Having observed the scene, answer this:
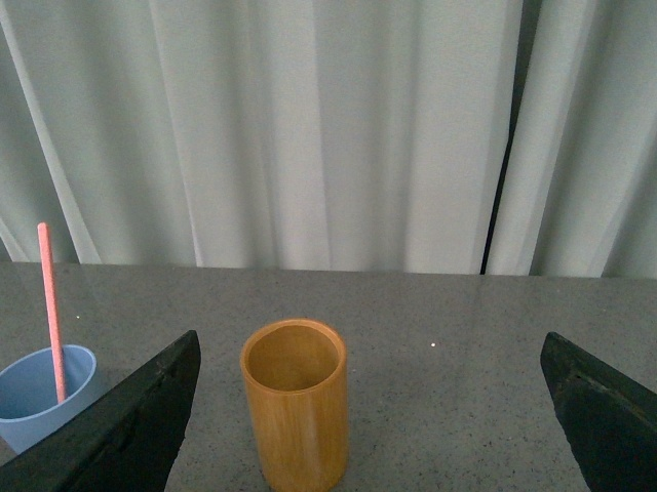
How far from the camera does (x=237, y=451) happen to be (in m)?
0.38

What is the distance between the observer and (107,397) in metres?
0.07

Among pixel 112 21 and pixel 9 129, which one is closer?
pixel 112 21

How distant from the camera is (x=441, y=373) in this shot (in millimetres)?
461

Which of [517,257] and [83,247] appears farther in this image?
[83,247]

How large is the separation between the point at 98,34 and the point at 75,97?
0.290 feet

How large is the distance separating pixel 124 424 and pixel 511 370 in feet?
1.56

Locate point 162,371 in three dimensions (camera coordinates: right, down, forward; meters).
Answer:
(-0.033, 0.024, 0.081)

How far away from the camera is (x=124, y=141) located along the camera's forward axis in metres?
0.60

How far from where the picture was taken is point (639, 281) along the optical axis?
610 millimetres

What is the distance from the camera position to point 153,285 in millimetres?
628

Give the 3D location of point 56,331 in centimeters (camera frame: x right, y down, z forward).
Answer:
(-23.5, 7.0, 34.9)

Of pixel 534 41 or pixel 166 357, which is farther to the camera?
pixel 534 41

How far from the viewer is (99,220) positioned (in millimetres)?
644

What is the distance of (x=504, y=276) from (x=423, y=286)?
0.13 m

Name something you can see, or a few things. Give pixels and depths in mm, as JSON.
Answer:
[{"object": "orange-brown wooden cylindrical holder", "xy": [296, 405], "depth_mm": 281}, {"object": "grey speckled table", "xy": [452, 360], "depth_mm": 478}, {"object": "pink stick", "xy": [49, 311], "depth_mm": 347}, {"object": "light blue plastic cup", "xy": [41, 395], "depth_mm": 364}]

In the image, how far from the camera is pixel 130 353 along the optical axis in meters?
0.50

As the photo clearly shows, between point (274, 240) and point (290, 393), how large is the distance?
1.332 feet
